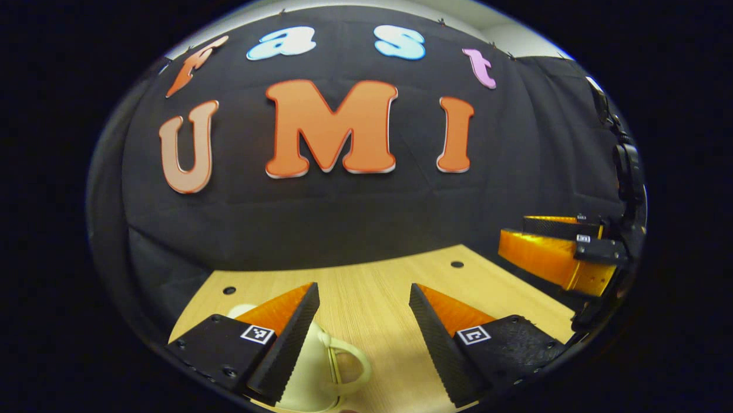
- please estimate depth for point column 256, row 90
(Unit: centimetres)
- 38.2 centimetres
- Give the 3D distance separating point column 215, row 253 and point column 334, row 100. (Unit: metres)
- 0.751 metres
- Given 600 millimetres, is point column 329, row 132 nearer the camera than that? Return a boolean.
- True
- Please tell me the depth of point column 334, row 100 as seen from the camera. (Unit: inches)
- 18.2 inches
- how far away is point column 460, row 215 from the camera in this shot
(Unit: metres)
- 0.696 metres
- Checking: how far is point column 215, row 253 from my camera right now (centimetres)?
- 54.1 centimetres
